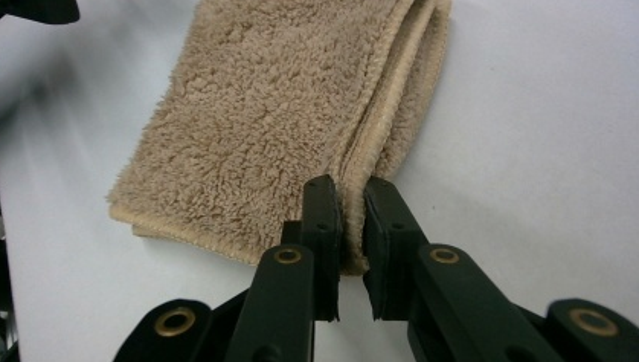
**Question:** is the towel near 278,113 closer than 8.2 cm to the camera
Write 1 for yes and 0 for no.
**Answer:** 0

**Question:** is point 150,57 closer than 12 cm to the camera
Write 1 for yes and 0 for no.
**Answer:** 0

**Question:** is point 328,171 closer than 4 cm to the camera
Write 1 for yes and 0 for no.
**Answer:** 0

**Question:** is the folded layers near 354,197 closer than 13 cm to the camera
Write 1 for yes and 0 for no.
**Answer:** 1

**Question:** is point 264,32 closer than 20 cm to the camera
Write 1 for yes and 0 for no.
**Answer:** 1

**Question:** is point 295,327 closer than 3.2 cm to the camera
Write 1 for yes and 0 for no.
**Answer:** 0

